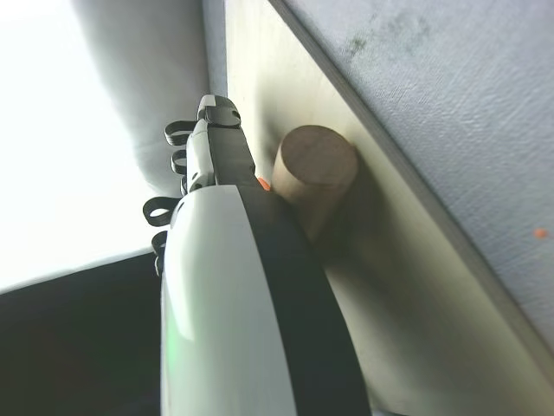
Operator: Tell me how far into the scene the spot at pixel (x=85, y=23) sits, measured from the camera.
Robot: 21.2 cm.
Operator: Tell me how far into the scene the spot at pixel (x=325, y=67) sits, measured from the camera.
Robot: 9.9 cm.
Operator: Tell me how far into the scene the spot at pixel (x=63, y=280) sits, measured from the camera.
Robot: 48.6 cm.
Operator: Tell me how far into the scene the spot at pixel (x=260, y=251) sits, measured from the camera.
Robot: 6.5 cm.
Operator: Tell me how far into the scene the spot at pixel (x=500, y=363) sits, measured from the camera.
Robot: 6.9 cm.
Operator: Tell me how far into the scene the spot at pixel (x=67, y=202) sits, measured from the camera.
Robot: 35.6 cm.
